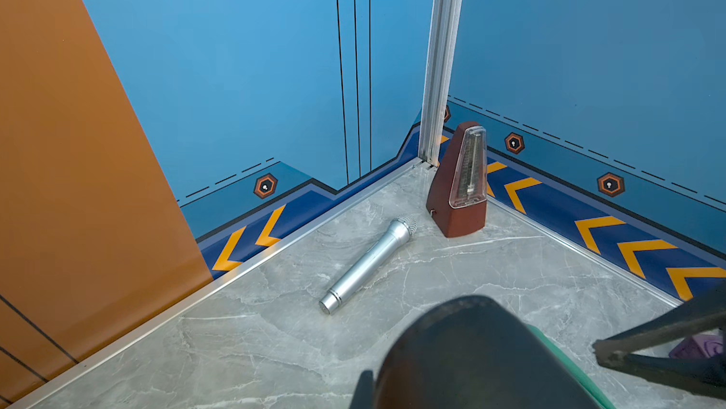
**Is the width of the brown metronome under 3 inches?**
nope

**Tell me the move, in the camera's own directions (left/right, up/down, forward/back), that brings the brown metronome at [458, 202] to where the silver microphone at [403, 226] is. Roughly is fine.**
4 inches left, 2 inches down, 1 inch back

